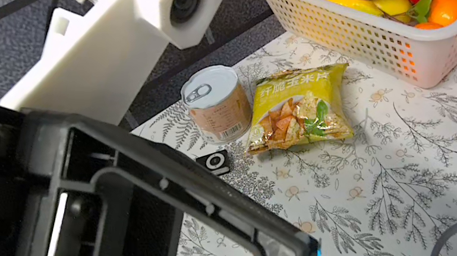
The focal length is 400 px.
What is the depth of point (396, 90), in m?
0.510
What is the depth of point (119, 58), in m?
0.158
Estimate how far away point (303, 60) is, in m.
0.591
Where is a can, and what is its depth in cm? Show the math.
Pixel: (216, 100)
Endpoints: (201, 69), (235, 138)
Apparent size = sqrt((235 - 201)^2 + (138 - 69)^2) = 77 px
Real size: about 9.5 cm
Depth = focal length * real size / apparent size = 400 * 9.5 / 77 = 49.4 cm
